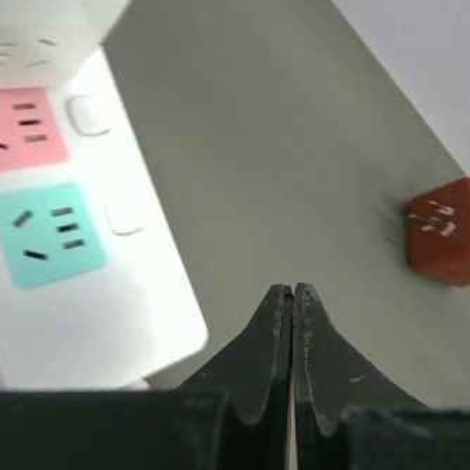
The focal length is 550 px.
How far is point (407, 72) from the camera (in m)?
0.464
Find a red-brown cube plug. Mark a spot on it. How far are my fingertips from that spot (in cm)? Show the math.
Where the fingertips would meet: at (292, 298), depth ≈ 14.9 cm
Red-brown cube plug: at (465, 241), depth ≈ 35.1 cm
Forward = object depth − fingertip depth = 35.1 − 14.9 = 20.2 cm
Right of the fingertips ≈ 11.2 cm
Down from the fingertips ≈ -1.0 cm
Total distance = √(forward² + right² + down²) = √(20.2² + 11.2² + (-1.0)²) = 23.1 cm
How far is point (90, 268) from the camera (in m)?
0.198
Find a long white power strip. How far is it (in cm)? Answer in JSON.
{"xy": [66, 282], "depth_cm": 19.2}
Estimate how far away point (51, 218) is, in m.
0.194
